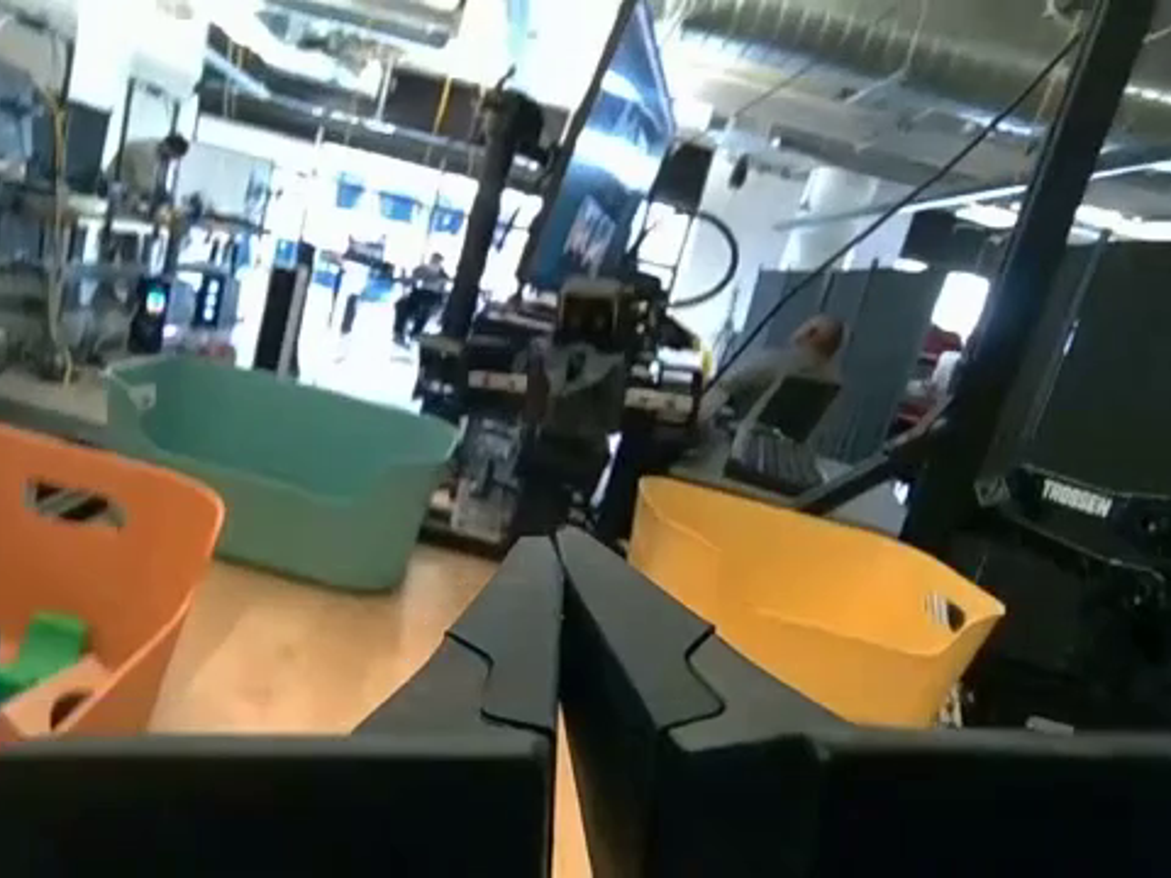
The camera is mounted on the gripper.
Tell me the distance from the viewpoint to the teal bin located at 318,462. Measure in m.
0.750 m
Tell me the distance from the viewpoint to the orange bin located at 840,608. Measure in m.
0.732 m
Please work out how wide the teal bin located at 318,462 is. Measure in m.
0.244 m
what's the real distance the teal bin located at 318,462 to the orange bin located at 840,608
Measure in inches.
20.0 in
